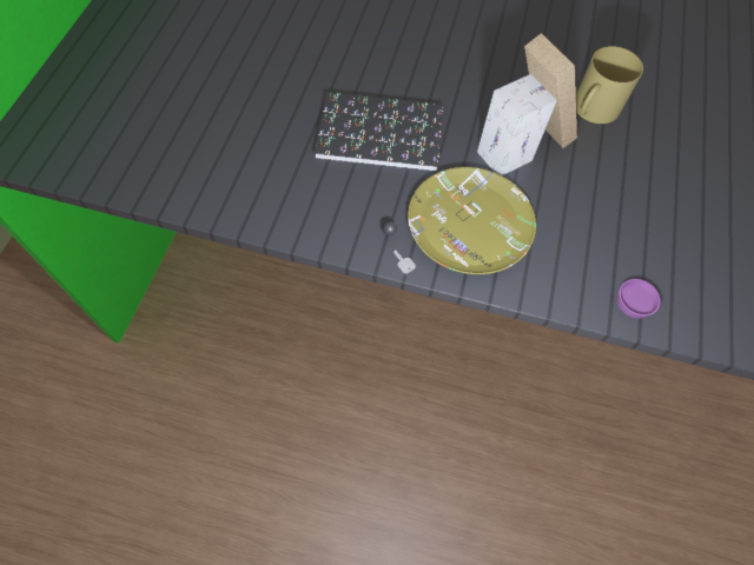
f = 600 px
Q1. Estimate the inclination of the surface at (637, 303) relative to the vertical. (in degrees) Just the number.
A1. 90

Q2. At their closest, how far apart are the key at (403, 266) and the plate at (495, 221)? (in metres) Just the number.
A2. 0.027

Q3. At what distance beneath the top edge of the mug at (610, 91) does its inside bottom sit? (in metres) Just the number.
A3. 0.108

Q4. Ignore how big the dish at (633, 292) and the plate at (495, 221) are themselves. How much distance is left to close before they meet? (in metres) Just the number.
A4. 0.168

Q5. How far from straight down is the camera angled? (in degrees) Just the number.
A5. 28

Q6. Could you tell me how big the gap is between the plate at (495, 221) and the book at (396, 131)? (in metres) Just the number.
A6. 0.017

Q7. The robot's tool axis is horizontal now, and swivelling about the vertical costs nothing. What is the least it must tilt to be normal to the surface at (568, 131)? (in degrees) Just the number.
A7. 1

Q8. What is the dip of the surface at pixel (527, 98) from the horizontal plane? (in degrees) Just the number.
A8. 0

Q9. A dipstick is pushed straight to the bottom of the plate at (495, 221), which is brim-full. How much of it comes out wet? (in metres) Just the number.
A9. 0.015

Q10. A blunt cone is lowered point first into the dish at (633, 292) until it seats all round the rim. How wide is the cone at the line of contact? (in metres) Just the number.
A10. 0.066

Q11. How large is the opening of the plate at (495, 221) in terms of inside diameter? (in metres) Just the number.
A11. 0.228

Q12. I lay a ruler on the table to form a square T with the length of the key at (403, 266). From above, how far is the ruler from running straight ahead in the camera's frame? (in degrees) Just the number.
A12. 55

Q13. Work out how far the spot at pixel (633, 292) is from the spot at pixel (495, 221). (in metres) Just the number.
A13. 0.271

